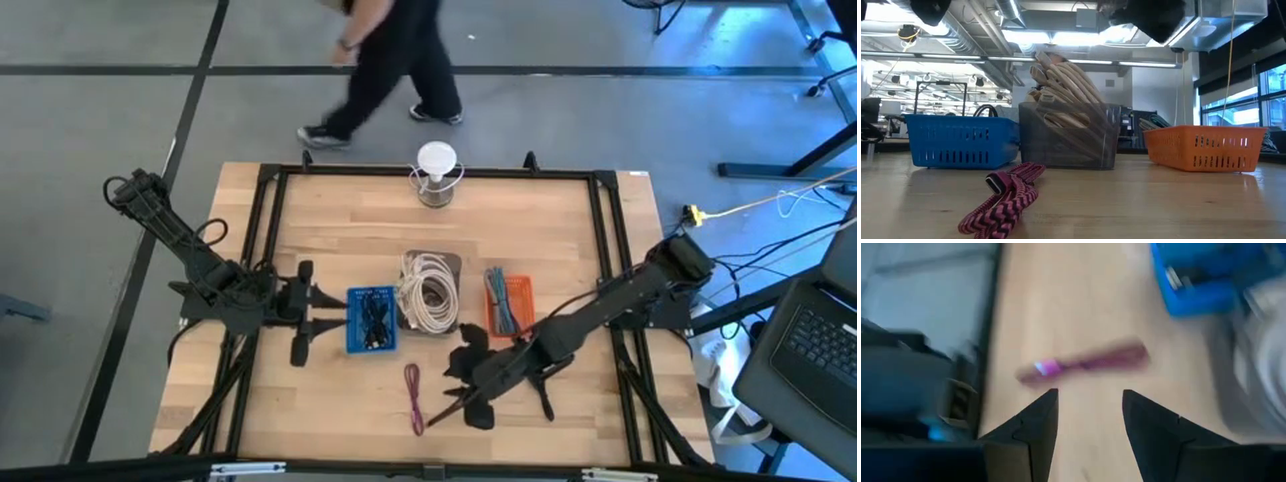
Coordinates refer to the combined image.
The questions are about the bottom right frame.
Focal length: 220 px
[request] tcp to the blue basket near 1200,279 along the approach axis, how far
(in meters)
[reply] 0.175 m.
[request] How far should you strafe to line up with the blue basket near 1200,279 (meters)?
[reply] Right by 0.139 m.
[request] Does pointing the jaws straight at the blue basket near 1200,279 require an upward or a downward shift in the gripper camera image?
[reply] Up.
